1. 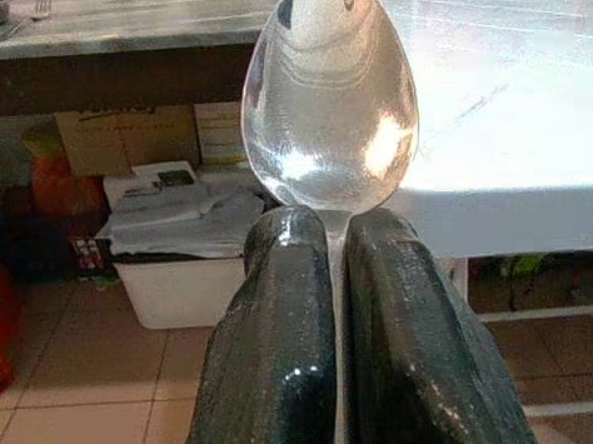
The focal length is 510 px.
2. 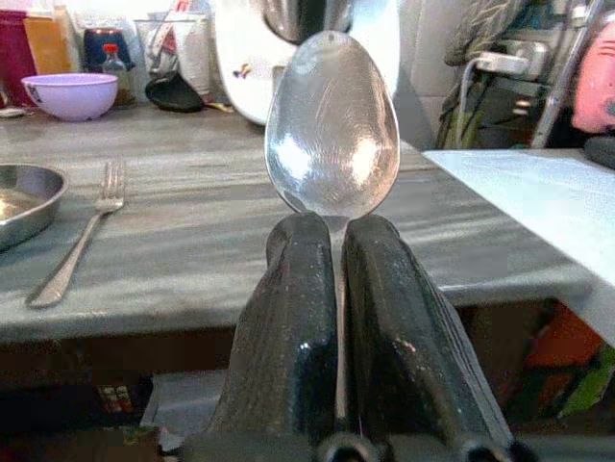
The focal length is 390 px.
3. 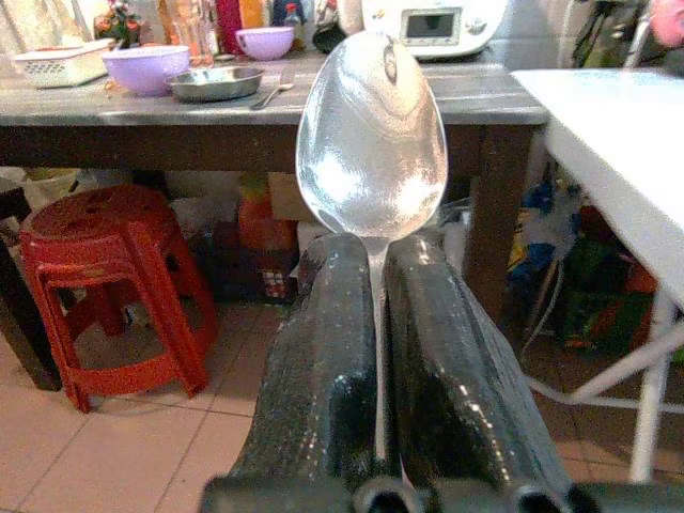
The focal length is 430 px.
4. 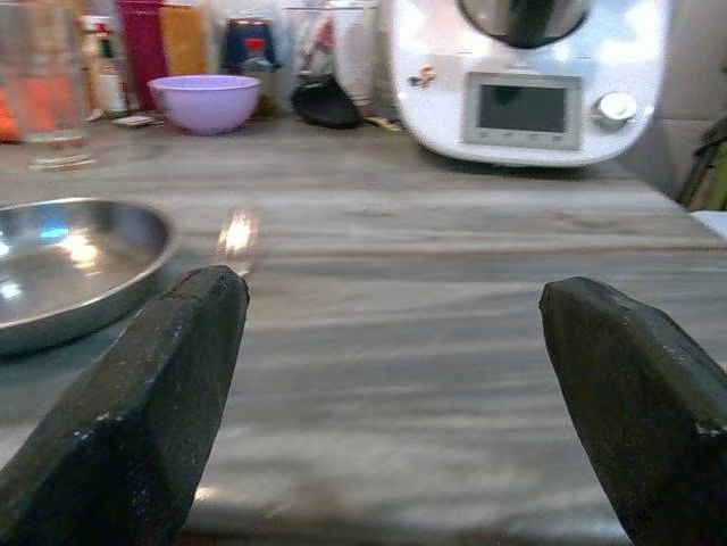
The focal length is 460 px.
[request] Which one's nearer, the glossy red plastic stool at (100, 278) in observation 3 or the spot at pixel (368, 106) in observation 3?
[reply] the spot at pixel (368, 106) in observation 3
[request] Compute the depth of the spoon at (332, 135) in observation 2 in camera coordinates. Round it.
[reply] 12 cm
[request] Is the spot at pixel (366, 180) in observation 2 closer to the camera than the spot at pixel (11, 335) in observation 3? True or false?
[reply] true
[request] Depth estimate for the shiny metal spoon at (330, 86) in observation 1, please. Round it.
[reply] 12 cm
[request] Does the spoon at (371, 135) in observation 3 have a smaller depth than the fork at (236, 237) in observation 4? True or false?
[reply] true
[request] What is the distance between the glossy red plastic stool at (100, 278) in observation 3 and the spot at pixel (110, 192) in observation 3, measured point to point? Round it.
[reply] 24 cm
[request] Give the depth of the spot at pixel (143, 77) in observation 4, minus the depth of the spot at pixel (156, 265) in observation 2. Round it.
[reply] 41 cm
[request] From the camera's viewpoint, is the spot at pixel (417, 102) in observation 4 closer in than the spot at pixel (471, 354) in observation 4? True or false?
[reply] false
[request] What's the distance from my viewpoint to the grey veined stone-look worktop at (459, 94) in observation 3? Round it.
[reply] 60 cm
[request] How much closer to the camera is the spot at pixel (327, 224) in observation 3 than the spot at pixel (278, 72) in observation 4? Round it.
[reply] 59 cm
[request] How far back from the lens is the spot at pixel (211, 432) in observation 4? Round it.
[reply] 8 cm
